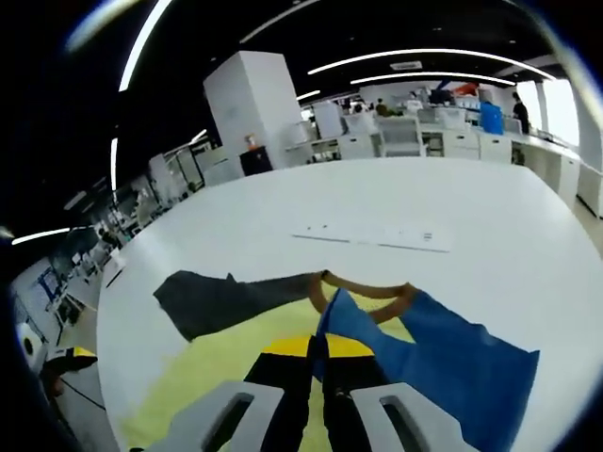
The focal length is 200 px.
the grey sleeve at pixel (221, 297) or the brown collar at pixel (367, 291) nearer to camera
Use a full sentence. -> Between the grey sleeve at pixel (221, 297) and the brown collar at pixel (367, 291), the one closer to the camera is the brown collar.
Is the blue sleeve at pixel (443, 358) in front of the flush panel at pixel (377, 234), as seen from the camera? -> Yes
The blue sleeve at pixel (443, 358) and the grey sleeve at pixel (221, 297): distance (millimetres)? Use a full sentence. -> Going straight from the blue sleeve at pixel (443, 358) to the grey sleeve at pixel (221, 297) covers 319 mm.
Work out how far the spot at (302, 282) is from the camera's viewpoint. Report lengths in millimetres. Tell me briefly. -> The spot at (302, 282) is at a depth of 284 mm.
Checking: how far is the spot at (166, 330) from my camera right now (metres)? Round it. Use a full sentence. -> Along the camera's viewing axis, the spot at (166, 330) is 0.26 m out.
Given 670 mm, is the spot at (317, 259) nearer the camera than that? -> Yes
